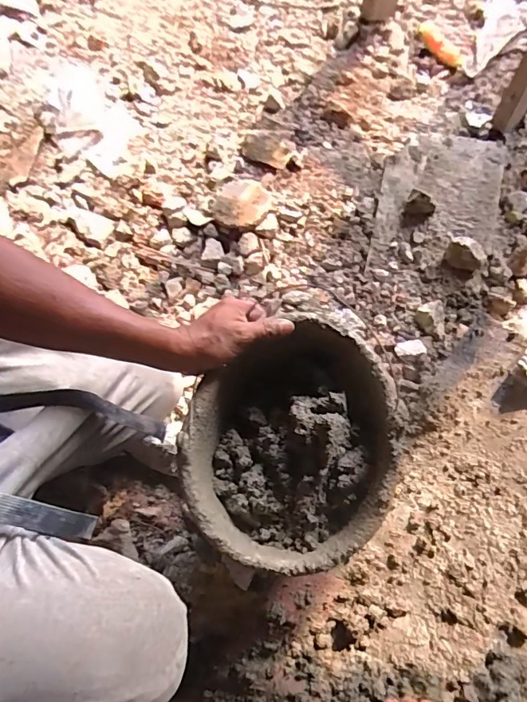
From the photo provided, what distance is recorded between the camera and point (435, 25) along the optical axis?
3.314 feet

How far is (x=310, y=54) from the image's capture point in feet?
3.343

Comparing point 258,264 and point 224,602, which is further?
point 258,264

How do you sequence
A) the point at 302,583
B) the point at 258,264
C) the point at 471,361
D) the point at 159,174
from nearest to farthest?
the point at 302,583, the point at 471,361, the point at 258,264, the point at 159,174

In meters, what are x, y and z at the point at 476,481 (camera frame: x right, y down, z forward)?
(0.327, 0.205, 0.635)

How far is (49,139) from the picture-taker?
3.151 ft

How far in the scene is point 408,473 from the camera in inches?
26.21

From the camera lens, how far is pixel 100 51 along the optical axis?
1.035 metres

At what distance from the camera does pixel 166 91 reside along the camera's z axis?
3.289ft

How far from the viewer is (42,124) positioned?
3.178 feet

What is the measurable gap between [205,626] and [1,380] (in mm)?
417

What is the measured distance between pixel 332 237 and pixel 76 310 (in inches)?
19.39

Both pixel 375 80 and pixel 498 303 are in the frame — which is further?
pixel 375 80

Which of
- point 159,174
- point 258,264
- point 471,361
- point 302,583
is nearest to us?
point 302,583

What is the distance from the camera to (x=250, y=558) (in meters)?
0.487

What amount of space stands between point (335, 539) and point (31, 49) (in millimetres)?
1041

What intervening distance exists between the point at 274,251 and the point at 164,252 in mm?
188

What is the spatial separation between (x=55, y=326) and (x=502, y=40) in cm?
98.7

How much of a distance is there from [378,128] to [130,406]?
677 mm

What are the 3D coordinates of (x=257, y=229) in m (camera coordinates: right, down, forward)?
(0.001, -0.185, 0.848)

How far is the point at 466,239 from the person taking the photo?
2.563 feet

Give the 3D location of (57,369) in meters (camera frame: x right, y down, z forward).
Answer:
(-0.236, 0.037, 0.578)

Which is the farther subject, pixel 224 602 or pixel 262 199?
pixel 262 199
